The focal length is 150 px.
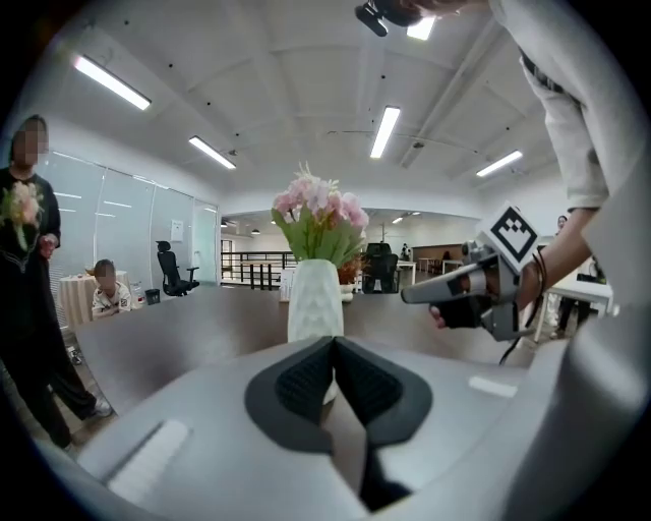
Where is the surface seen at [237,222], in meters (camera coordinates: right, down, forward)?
(-3.322, -1.376, 5.037)

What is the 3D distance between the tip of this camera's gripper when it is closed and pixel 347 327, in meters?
0.349

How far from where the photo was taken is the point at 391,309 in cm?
55.0

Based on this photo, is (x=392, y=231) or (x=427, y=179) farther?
(x=392, y=231)

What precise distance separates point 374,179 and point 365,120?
1.482 metres

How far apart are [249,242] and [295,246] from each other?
5.954 meters

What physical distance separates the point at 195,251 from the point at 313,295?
14.599ft

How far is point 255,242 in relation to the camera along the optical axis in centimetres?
530.9

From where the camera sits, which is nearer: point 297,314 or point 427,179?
point 297,314

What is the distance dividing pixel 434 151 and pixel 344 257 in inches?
170.20

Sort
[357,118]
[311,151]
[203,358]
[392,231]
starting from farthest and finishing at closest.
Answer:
[392,231], [311,151], [357,118], [203,358]

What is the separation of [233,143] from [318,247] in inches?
166.57

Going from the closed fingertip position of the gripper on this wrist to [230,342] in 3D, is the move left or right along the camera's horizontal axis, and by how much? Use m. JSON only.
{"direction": "left", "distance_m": 0.246}

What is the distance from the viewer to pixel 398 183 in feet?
11.676

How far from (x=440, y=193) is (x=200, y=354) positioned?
16.646 feet

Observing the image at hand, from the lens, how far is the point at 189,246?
9.504ft

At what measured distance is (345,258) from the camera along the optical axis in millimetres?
204

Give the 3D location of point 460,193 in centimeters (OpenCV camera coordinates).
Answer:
(378.0, -190.3, 340.0)

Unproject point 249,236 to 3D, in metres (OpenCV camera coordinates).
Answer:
(-2.920, -0.867, 5.280)

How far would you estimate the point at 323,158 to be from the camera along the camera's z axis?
3.658m

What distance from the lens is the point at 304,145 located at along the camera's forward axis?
318.0 cm

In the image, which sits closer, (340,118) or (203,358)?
(203,358)

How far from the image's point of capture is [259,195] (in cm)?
381.0

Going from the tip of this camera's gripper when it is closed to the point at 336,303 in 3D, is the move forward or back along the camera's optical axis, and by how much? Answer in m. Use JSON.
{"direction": "forward", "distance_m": 0.067}

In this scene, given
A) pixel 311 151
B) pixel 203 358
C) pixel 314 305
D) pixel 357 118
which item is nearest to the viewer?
pixel 314 305

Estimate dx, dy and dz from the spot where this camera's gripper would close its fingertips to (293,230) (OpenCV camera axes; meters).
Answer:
(-0.048, -0.087, 0.060)

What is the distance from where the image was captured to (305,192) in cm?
15.7
